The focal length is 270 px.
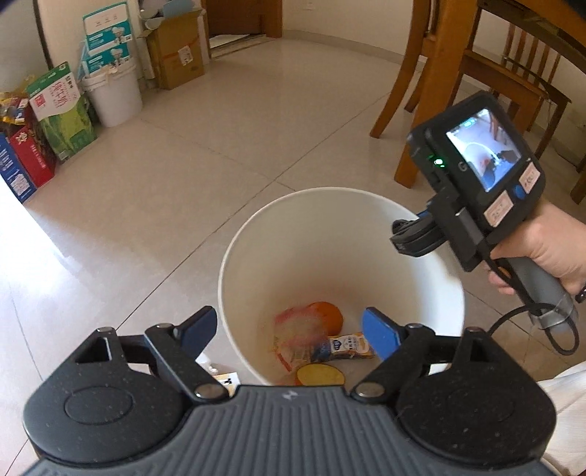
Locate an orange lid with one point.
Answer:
(328, 313)

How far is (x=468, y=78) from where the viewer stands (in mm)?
1250

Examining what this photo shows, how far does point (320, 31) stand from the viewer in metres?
1.520

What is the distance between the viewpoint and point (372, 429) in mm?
47

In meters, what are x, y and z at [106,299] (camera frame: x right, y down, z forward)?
(-0.413, 0.113, 0.500)

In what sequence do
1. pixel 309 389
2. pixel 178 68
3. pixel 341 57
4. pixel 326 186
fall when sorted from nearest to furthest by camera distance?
pixel 309 389 → pixel 326 186 → pixel 178 68 → pixel 341 57

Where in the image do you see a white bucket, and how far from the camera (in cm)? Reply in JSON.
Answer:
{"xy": [114, 95], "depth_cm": 81.4}

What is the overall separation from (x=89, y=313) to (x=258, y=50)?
1740mm

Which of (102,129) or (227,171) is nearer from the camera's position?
(227,171)

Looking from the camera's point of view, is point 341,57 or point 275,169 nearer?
point 275,169

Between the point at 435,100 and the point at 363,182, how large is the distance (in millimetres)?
300

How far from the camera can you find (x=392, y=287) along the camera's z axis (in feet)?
1.121

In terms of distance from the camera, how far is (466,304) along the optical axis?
1.640ft

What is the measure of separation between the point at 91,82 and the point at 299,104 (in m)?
0.872

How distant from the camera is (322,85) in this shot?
1.073m

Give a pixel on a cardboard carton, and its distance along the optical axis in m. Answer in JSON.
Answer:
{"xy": [176, 59], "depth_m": 1.005}

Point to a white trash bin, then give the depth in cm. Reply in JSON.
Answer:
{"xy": [256, 227], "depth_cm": 28.7}

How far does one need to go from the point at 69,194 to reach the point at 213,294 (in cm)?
67.9

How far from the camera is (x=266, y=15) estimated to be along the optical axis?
1506 mm

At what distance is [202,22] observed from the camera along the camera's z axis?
100.4 cm

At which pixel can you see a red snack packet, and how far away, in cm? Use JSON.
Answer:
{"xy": [297, 335], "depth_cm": 39.2}

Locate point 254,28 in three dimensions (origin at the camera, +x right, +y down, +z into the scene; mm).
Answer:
(-285, -1735, 1611)
